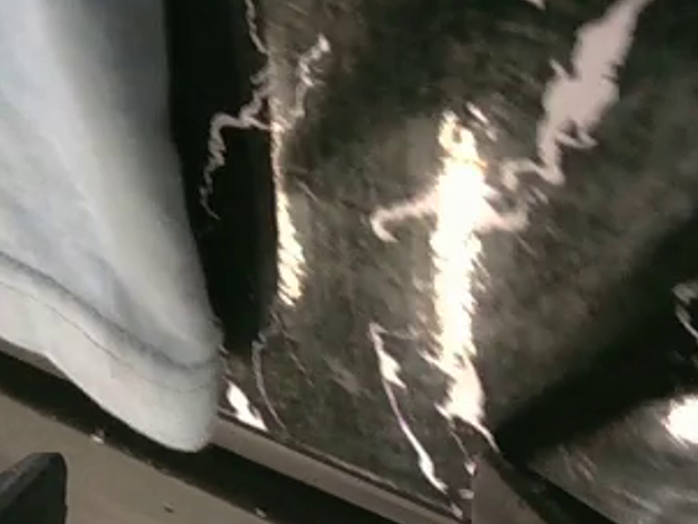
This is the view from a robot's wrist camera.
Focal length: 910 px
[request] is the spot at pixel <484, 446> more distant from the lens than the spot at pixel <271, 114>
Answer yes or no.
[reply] Yes
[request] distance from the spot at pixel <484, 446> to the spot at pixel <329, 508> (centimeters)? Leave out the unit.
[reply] 6.6
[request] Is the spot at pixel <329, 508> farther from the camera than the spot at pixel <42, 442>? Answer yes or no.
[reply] No
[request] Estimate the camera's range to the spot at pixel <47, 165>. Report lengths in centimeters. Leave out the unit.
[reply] 14.3
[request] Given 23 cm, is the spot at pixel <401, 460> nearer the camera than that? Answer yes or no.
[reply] Yes
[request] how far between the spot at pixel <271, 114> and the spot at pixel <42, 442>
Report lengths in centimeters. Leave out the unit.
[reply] 17.7
